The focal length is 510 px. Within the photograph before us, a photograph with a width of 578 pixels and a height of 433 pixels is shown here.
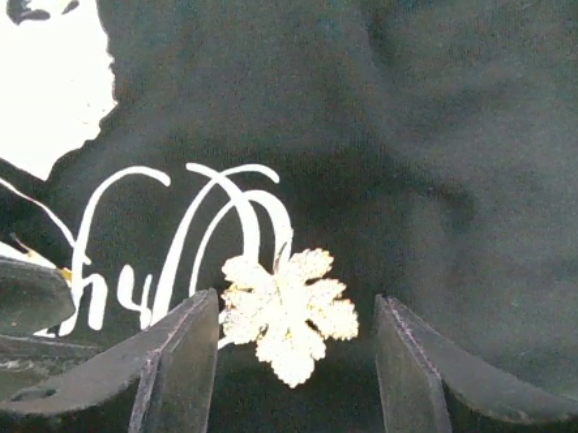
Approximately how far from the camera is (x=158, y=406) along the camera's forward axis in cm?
8.8

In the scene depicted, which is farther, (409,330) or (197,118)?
(197,118)

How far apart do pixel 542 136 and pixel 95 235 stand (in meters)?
0.127

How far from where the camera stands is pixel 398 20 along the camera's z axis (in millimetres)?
136

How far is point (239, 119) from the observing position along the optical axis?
13.9cm

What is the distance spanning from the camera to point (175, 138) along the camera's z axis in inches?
5.55

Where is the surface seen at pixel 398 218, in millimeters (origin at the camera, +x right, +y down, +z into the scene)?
(31, 1, 144)

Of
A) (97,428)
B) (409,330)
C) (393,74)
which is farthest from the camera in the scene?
(393,74)

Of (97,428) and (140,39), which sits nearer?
(97,428)

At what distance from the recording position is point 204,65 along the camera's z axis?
0.138m

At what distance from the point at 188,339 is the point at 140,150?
0.057m

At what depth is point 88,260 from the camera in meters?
0.148

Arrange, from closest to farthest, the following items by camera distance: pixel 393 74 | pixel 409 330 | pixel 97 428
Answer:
pixel 97 428, pixel 409 330, pixel 393 74

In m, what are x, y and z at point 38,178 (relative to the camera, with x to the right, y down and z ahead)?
(-0.069, -0.010, 0.143)

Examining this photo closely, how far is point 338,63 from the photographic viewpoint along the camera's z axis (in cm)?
13.2

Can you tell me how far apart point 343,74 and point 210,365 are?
8.4 centimetres

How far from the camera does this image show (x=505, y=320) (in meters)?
0.149

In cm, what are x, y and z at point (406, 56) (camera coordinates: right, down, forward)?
(3.1, -4.2, 13.6)

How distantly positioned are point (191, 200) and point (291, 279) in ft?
0.119

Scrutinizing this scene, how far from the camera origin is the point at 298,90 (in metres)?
0.135

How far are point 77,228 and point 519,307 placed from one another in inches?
5.14

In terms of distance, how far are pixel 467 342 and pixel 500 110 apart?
2.67 inches

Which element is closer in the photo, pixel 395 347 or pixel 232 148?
pixel 395 347
